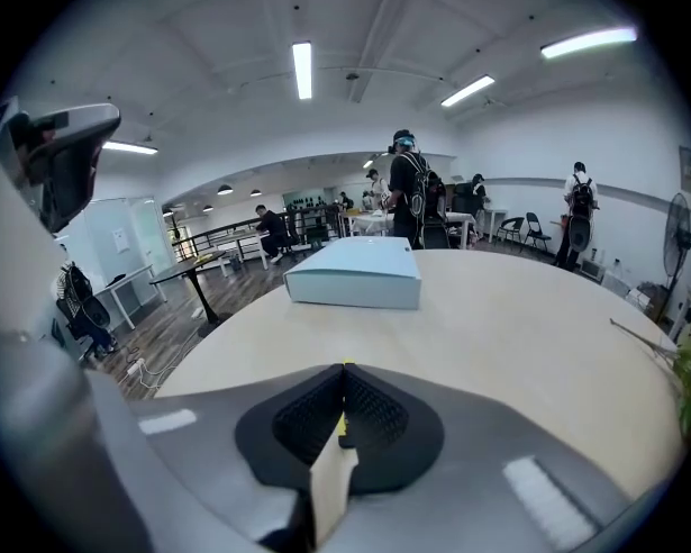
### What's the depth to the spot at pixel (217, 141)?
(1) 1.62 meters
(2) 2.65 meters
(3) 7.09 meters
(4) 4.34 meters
2

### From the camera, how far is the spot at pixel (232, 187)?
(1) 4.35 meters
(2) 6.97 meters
1

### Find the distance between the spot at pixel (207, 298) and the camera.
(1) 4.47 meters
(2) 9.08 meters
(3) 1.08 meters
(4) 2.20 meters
4

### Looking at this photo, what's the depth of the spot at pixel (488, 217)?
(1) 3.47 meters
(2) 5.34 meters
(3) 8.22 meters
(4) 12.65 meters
1

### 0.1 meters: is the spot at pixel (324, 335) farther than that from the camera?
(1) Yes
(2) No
1

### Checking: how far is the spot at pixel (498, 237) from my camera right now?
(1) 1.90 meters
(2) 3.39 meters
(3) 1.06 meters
2

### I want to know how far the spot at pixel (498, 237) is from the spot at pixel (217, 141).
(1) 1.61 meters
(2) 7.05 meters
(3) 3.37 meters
2

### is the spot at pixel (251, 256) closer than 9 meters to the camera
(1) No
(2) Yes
2

